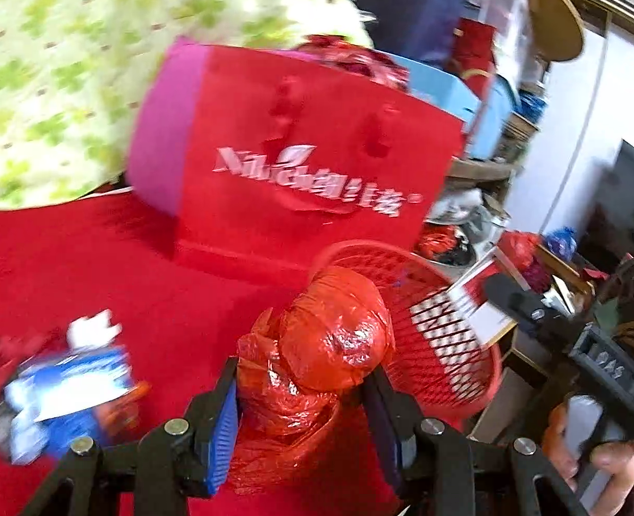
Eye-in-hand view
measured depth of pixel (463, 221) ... 1278 millimetres
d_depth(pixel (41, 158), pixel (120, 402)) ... 330 millimetres
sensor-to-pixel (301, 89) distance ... 348 millimetres
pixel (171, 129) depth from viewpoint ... 506 millimetres
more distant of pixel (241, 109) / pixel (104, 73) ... pixel (104, 73)
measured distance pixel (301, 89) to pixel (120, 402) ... 387 millimetres
